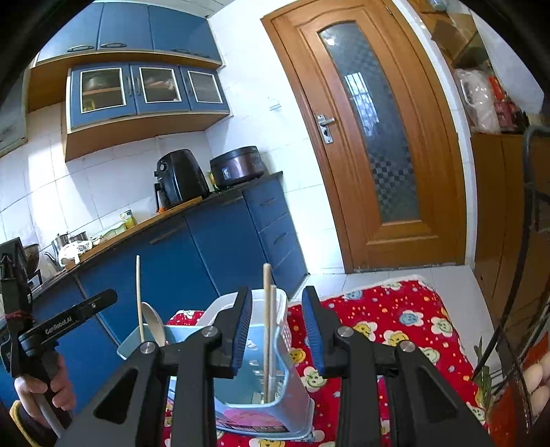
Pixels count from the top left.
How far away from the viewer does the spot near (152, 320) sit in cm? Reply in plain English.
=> About 19.1 cm from the camera.
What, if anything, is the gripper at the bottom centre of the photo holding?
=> The gripper does not appear to be holding anything, as its black jaws are open.
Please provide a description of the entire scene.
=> The scene is a kitchen with blue cabinets, white wall tiles and a wooden door with a patterned glass panel. A dark kettle and other kitchen items stand on the counter, while a utensil holder rests on a red patterned cloth in the foreground. Black gripper jaws are visible at the bottom, and a hand is holding another black device on the left.
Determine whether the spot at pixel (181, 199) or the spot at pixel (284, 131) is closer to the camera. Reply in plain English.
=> the spot at pixel (181, 199)
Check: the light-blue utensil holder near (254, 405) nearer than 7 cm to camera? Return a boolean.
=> false
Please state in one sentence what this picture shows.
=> The picture shows a kitchen in which a black gripper is positioned near a light-blue and white holder containing utensils on a red patterned cloth.
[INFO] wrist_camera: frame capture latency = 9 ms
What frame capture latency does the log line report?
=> The log line reports a frame capture latency of 9 ms.
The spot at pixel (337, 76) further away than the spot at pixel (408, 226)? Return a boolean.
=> false
